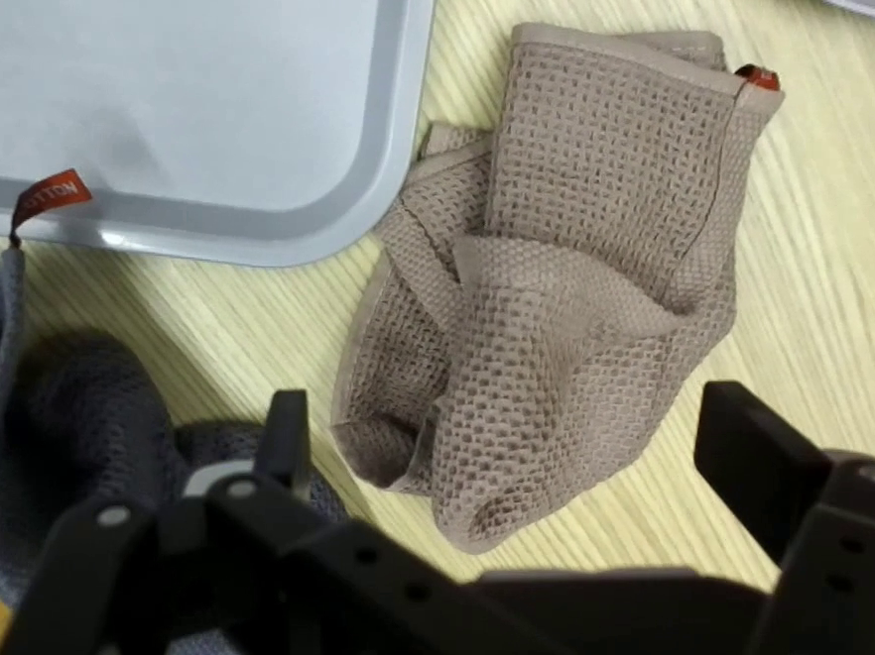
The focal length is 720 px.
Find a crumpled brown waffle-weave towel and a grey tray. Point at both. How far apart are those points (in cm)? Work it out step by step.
Crumpled brown waffle-weave towel: at (610, 154), depth ≈ 26.1 cm
Grey tray: at (123, 103), depth ≈ 28.3 cm
Offset across the image ≈ 18.4 cm
Depth offset = 28.3 - 26.1 = 2.2 cm
Straight-line distance = √(offset across the image² + depth offset²) = √(18.4² + 2.2²) = 18.5 cm
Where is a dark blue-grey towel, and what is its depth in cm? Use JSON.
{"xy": [114, 409], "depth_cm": 28.9}
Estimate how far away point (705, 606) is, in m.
0.09
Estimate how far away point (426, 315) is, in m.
0.32
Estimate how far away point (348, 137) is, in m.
0.29
